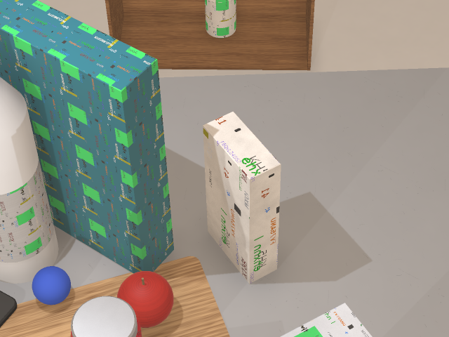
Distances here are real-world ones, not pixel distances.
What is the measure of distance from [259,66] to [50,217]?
65.89 inches

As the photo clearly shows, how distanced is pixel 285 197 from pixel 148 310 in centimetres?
25.1

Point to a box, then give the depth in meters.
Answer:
(92,131), 1.021 meters

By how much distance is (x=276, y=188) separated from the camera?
1062 mm

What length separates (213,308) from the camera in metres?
1.139

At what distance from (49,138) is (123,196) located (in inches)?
4.05

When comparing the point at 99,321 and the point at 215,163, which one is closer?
the point at 99,321

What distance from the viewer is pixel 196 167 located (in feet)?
4.201

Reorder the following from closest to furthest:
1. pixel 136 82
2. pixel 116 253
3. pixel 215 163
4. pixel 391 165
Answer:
pixel 136 82, pixel 215 163, pixel 116 253, pixel 391 165

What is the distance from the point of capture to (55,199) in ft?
3.843

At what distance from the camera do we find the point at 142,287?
3.577 ft

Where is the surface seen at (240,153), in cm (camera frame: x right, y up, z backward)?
(1.6, 1.5, -104.8)

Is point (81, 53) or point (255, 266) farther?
point (255, 266)

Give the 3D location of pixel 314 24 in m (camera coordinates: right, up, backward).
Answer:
(0.255, 0.405, -2.888)

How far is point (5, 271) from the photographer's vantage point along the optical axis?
1.150 metres

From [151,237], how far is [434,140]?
15.97 inches

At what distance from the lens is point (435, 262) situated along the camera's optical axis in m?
1.177

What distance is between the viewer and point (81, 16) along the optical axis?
2929mm
